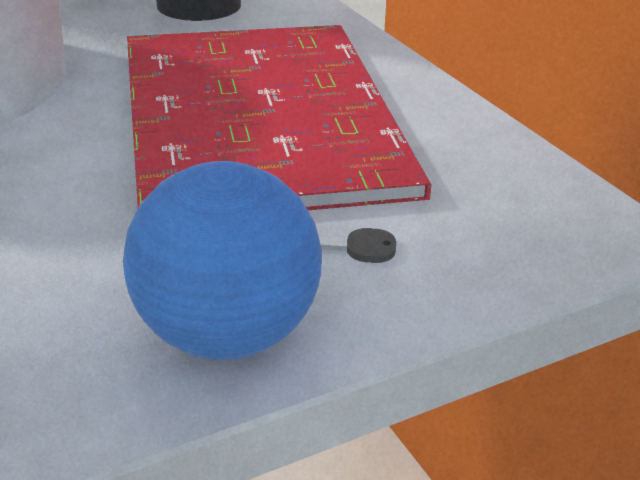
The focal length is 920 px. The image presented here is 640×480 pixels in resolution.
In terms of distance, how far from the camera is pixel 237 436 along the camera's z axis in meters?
0.32

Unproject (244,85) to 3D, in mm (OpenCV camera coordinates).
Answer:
(-43, -89, 525)

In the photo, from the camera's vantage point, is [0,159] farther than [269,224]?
Yes

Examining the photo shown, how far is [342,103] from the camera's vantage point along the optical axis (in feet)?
1.67

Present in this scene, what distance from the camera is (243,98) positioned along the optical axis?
511mm

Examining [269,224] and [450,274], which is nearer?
[269,224]

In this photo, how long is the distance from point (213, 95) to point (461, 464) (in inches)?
38.30

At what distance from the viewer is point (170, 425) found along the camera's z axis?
32.0 centimetres

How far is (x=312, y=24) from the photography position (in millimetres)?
629

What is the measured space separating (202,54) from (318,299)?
23.7 centimetres

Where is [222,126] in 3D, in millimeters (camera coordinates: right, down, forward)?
(-51, -60, 483)

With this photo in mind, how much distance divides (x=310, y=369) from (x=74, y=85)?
11.03 inches

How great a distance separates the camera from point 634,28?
841 millimetres

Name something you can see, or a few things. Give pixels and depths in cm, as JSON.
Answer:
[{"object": "ball", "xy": [222, 260], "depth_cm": 30.3}]

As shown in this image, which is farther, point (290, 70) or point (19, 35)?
point (290, 70)

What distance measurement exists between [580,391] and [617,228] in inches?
26.23

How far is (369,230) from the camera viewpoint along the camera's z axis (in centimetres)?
41.7

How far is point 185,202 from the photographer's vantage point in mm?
311
